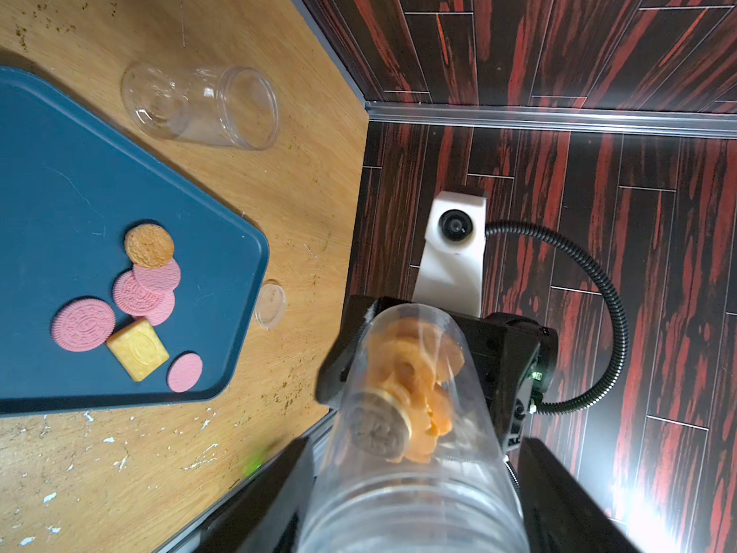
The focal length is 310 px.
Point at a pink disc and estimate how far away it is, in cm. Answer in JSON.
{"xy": [84, 323], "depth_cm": 27.0}
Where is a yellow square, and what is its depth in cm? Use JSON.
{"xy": [137, 348], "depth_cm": 30.9}
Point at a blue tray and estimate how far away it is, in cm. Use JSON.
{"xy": [53, 181], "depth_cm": 24.2}
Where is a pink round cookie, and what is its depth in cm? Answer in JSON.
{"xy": [158, 280], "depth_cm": 32.2}
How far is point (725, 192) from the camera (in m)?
0.661
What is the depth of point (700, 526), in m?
0.633
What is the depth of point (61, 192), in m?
0.248
